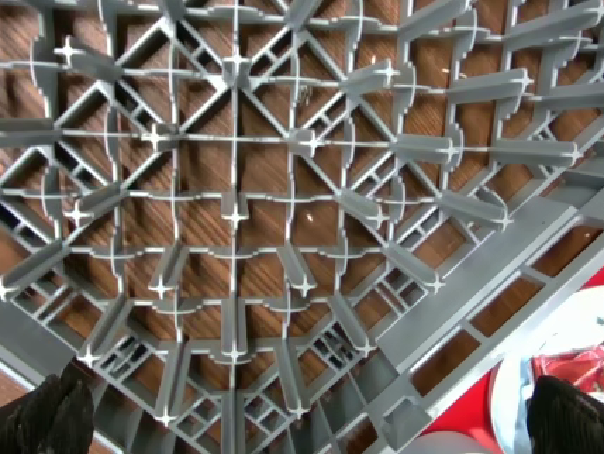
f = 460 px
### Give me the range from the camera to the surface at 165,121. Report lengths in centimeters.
29 centimeters

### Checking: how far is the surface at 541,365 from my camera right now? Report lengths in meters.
0.36 meters

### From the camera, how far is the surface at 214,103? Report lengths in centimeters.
29 centimeters

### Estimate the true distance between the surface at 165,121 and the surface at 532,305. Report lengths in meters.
0.25 meters

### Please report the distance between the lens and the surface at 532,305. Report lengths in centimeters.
26 centimeters

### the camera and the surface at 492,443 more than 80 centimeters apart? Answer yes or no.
no

